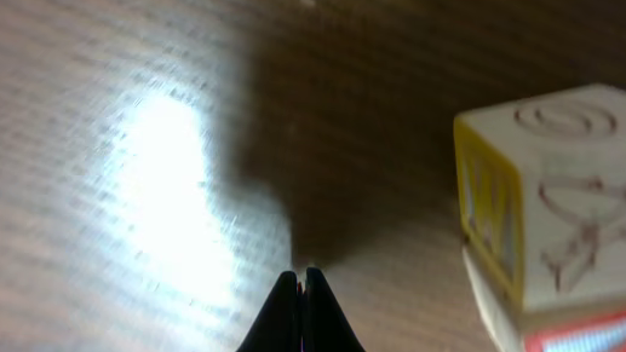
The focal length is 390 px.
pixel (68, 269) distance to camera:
10 cm
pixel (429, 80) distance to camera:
8 cm
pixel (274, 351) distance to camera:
6 cm
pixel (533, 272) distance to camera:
7 cm
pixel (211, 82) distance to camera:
8 cm
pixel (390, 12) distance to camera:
8 cm
